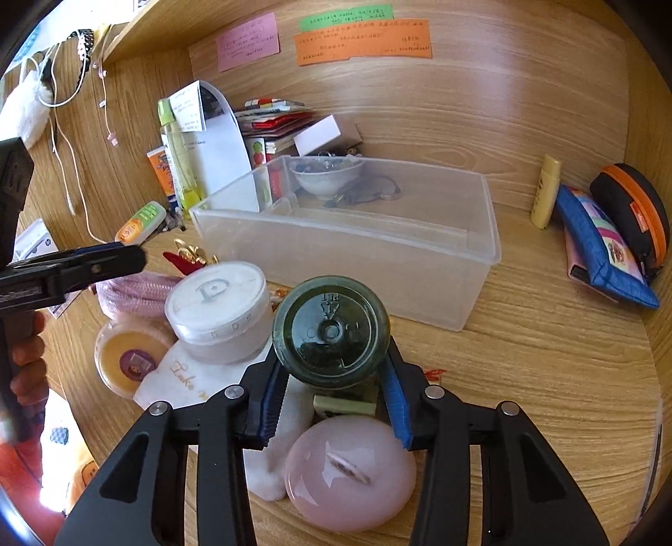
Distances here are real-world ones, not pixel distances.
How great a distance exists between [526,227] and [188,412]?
1.290 feet

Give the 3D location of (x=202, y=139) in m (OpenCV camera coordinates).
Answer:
(-0.194, -0.211, 0.313)

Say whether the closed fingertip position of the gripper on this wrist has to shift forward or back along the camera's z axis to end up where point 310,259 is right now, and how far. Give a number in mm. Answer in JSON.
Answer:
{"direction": "forward", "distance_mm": 62}

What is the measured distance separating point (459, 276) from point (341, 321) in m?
0.095

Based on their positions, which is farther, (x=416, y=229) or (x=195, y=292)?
(x=416, y=229)

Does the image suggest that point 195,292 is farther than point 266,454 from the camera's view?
Yes

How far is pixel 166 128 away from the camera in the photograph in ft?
0.917

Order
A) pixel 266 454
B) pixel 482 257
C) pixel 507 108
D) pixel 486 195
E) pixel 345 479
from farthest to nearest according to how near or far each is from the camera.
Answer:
pixel 507 108 > pixel 486 195 > pixel 482 257 > pixel 266 454 > pixel 345 479

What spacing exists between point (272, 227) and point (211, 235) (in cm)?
7.8

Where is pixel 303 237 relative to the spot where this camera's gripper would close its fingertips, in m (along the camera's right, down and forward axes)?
(-0.020, -0.066, 0.048)

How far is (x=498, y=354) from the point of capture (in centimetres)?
15.9

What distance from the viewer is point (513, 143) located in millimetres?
260

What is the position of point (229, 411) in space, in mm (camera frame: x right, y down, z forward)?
(-30, 39, 66)

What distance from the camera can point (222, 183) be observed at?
0.355 metres

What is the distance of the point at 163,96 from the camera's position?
32.5 cm

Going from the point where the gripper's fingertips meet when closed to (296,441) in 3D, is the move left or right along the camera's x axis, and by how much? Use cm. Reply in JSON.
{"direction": "left", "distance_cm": 1.9}

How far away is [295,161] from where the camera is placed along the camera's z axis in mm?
308

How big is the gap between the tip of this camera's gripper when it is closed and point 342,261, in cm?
7.1

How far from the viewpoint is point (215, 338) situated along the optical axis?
11.6 cm

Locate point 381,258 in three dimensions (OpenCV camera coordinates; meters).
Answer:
(0.031, -0.014, 0.163)

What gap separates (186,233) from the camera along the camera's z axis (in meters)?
0.354

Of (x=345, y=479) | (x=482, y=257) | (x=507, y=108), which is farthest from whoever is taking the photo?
(x=507, y=108)

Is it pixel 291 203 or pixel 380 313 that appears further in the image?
pixel 291 203

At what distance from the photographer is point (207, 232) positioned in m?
0.217

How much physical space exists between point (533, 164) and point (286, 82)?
0.401 meters

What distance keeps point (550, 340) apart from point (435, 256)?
138mm

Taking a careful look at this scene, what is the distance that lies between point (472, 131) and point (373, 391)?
35.1 centimetres
